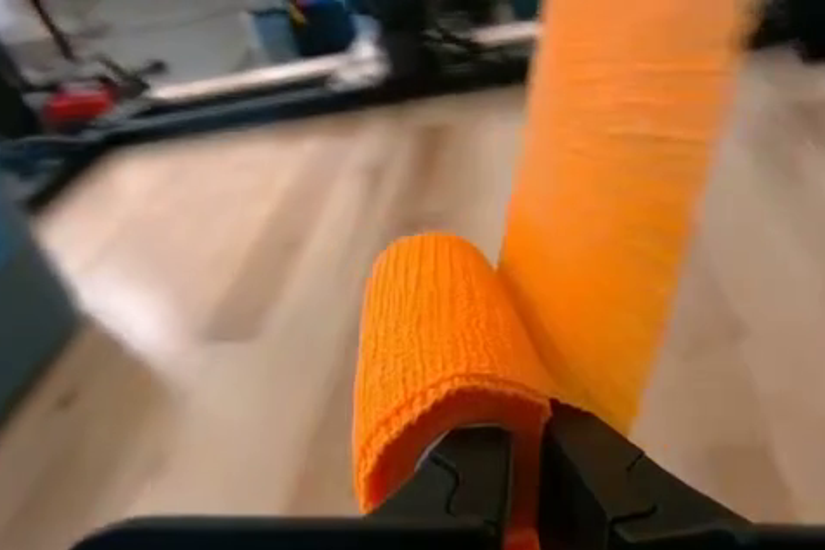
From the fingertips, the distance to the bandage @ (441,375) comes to 2.5 centimeters.
